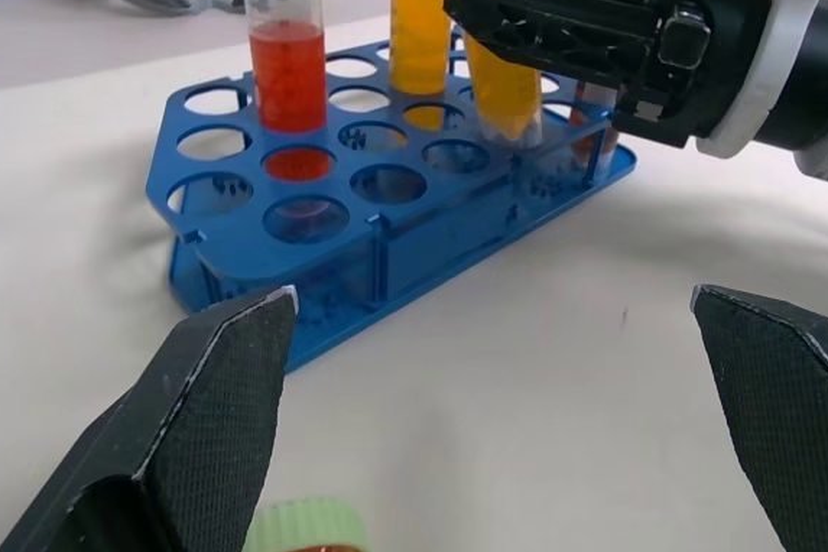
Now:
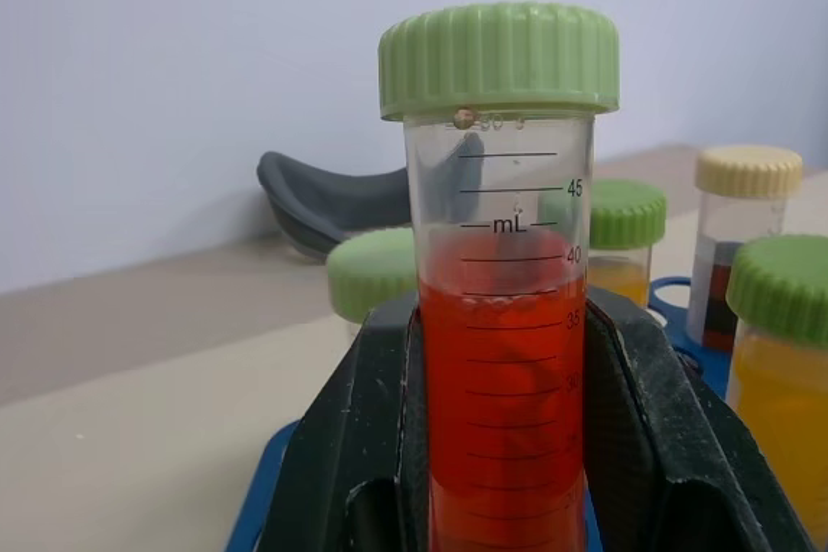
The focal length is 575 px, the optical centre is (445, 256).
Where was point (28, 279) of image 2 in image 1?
out of view
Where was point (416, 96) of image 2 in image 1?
moved
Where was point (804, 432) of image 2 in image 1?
hidden
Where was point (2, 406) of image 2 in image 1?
out of view
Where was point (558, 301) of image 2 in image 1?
moved
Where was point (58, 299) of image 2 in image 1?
out of view
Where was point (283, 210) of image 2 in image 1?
out of view
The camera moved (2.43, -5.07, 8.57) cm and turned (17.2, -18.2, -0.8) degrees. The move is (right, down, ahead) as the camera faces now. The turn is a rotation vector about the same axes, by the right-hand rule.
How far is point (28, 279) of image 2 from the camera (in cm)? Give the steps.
In image 1: out of view, so can't triangulate
Estimated depth ≈ 44.9 cm
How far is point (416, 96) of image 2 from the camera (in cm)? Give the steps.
In image 1: it moved, so can't triangulate
Estimated depth ≈ 6.8 cm
